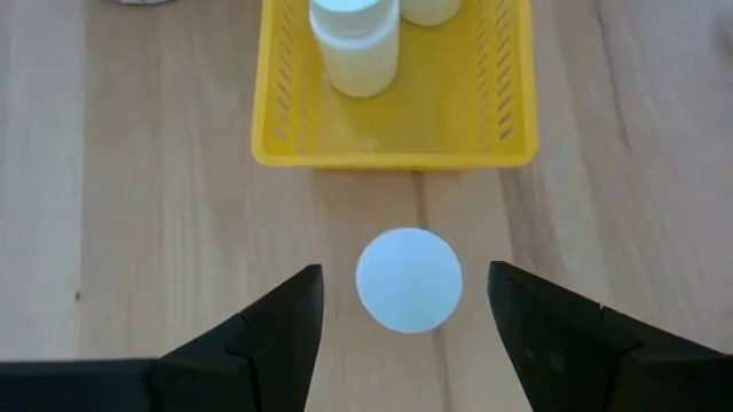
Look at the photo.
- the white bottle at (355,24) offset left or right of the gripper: left by 16 mm
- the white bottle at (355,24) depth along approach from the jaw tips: 71 mm
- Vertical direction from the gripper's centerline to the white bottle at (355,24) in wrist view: up
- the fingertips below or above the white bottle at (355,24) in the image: below
